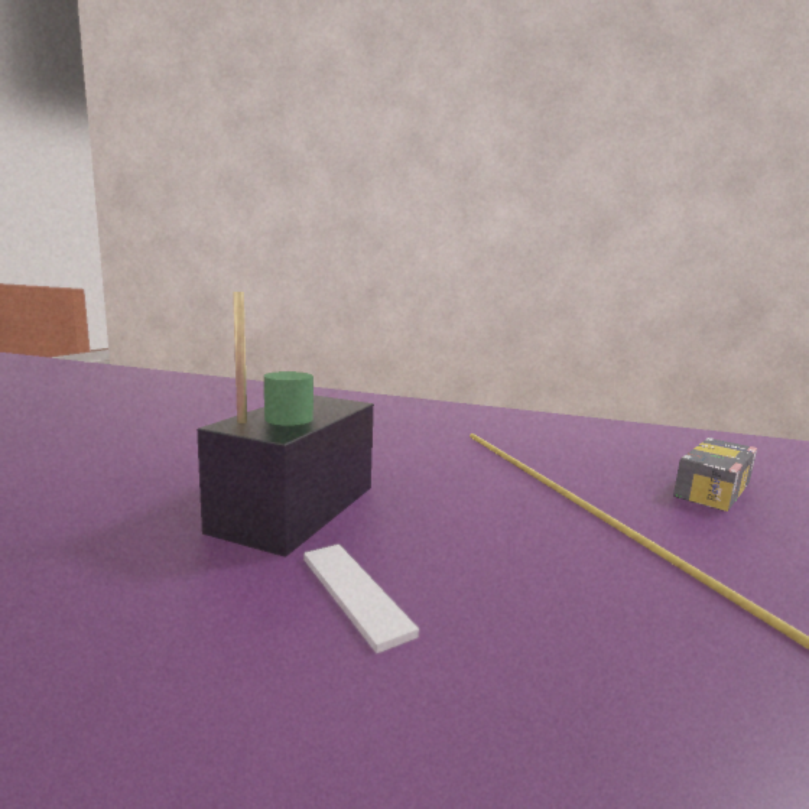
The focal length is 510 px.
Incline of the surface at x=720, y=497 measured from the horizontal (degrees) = 90
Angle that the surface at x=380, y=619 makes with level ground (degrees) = 0
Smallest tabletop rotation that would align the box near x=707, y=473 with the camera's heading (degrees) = 42
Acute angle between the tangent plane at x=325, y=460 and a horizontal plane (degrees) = 90
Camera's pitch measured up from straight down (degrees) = 76
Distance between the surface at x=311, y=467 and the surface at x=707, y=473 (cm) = 22.5
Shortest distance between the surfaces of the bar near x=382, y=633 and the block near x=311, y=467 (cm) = 0.8
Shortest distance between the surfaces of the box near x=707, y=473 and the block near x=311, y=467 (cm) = 18.2
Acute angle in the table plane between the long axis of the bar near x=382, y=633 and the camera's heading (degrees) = 33
